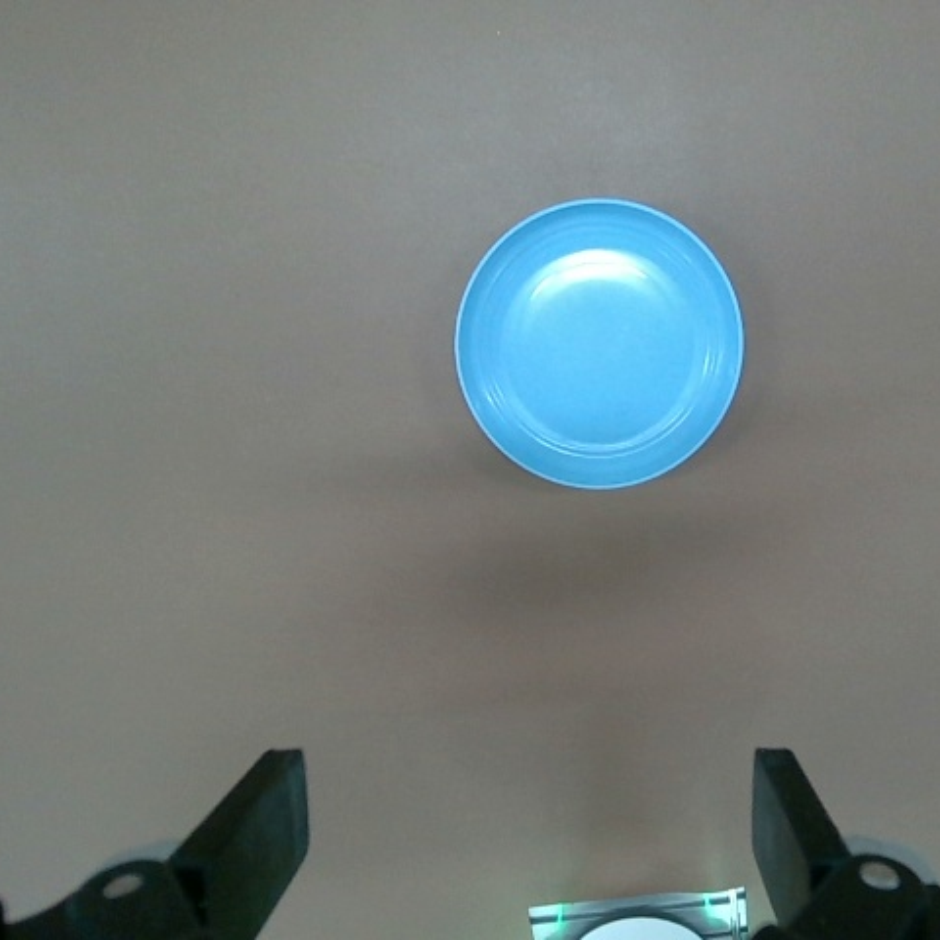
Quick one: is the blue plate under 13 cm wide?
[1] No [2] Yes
1
